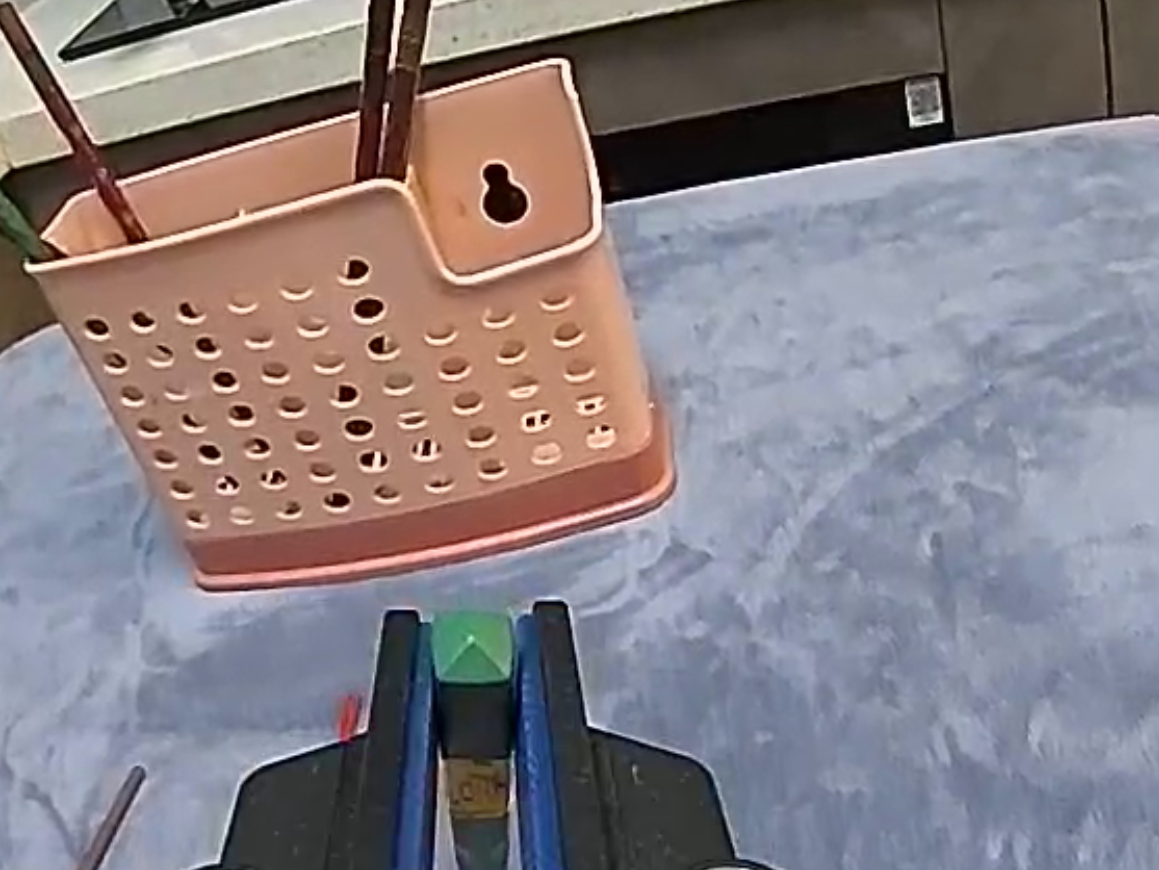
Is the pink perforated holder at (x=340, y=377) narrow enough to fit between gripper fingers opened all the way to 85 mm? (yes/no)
no
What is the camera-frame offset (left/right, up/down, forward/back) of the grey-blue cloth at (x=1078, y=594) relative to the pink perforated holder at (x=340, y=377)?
right by 221 mm; down by 62 mm; back by 68 mm
